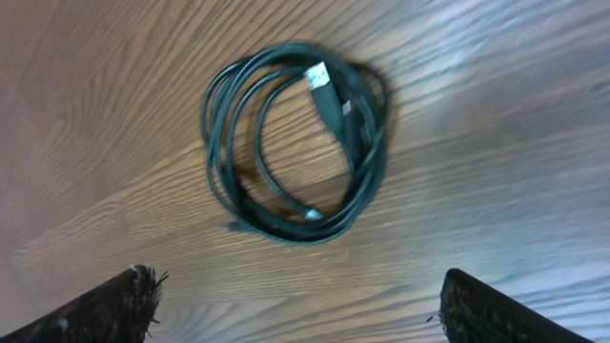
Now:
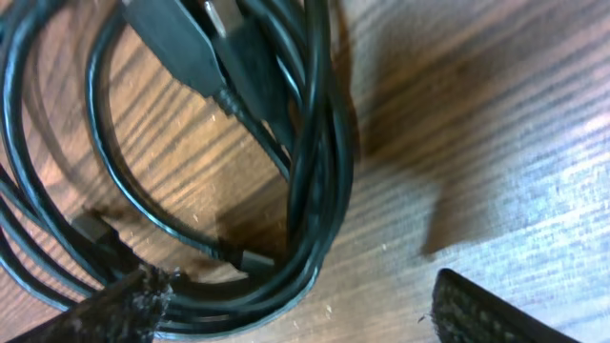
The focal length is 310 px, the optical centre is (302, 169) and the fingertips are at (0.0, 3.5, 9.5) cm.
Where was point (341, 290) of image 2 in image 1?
[355, 243]
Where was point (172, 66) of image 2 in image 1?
[321, 115]
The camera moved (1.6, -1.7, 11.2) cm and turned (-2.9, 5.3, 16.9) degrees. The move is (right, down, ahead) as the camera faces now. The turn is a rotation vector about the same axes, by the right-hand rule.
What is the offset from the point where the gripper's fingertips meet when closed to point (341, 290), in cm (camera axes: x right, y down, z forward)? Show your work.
Same point in image 1: (355, 243)
Lens distortion: small
Corrected for the turn = (355, 243) rotated by (2.9, -5.3, -16.9) degrees = (342, 212)
Disparity in y = 212 − 290 = -78 px
Pixels from centre = 212 − 169 = 43 px
Depth = (focal length × move down − pixels from centre × move ahead) ÷ disparity = (310 × (-1.7) − 43 × 11.2) ÷ (-78) = (-527 − 481.6) ÷ (-78) = -1008.6 ÷ (-78) = 12.9 cm
Right of the camera = (x − centre x) × depth ÷ focal length = (341 − 302) × 12.9 ÷ 310 = 1.6 cm
Down from the camera = (y − centre y) × depth ÷ focal length = (290 − 169) × 12.9 ÷ 310 = 5.0 cm
Offset = (right, down, depth) − fingertips = (1.6, 5.0, 12.9) − (0.0, 3.5, 9.5) = (1.6, 1.5, 3.4) cm
If I closed now, would that point be between the fingertips? no
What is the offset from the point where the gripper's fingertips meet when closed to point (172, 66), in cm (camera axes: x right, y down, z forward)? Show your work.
Same point in image 1: (321, 115)
Lens distortion: small
Corrected for the turn = (321, 115) rotated by (2.9, -5.3, -16.9) degrees = (274, 100)
Disparity in x = 274 − 172 = 102 px
Pixels from centre = 274 − 302 = -28 px
Depth = (focal length × move right − pixels from centre × move ahead) ÷ disparity = (310 × 1.6 − (-28) × 11.2) ÷ 102 = (496 − (-313.6)) ÷ 102 = 809.6 ÷ 102 = 7.9 cm
Right of the camera = (x − centre x) × depth ÷ focal length = (172 − 302) × 7.9 ÷ 310 = -3.3 cm
Down from the camera = (y − centre y) × depth ÷ focal length = (66 − 169) × 7.9 ÷ 310 = -2.6 cm
Offset = (right, down, depth) − fingertips = (-3.3, -2.6, 7.9) − (0.0, 3.5, 9.5) = (-3.3, -6.1, -1.6) cm
If I closed now, would that point be between the fingertips? no
